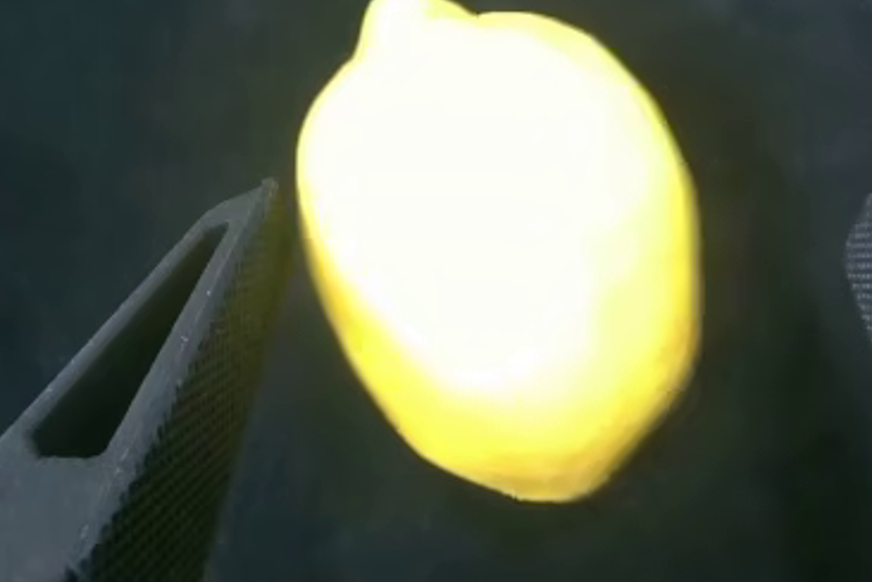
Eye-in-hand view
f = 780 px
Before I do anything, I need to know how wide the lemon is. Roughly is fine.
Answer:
2 inches
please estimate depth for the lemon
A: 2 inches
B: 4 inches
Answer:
B: 4 inches
